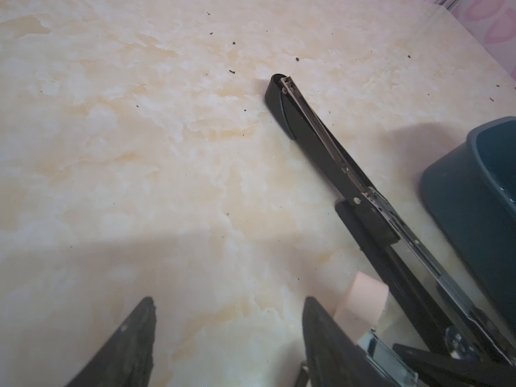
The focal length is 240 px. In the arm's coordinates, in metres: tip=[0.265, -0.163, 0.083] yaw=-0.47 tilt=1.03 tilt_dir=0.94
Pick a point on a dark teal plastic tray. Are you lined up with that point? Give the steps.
Dark teal plastic tray: at (498, 190)
Going straight down, the gripper lands at: (194, 319)
Offset right in the picture ≈ 0.232 m
Offset up in the picture ≈ 0.083 m
Picture right, in the arm's axes = (cos(yaw), sin(yaw)) = (cos(-0.47), sin(-0.47)) = (0.892, -0.453)
Picture up, in the arm's axes = (-sin(yaw), cos(yaw)) = (0.453, 0.892)
Move = offset right × picture right + offset up × picture up = 0.232 × (0.892, -0.453) + 0.083 × (0.453, 0.892) = (0.245, -0.031) m
Goal = tip + move = (0.265, -0.163) + (0.245, -0.031) = (0.510, -0.194) m
Length of the move = √(0.245² + (-0.031)²) = 0.247 m
Lined up (within 0.02 m)? 0.247 ≥ 0.02, so no
